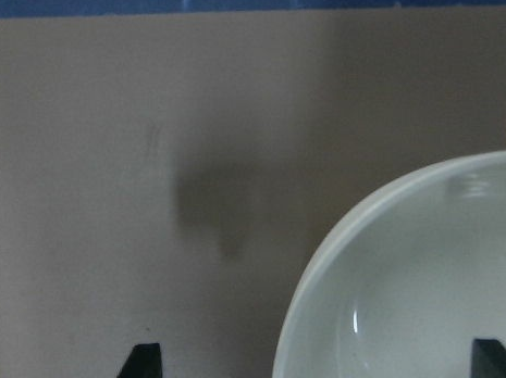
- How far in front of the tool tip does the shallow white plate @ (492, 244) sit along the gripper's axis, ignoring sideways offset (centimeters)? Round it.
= 6
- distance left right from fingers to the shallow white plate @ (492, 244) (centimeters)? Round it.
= right 8
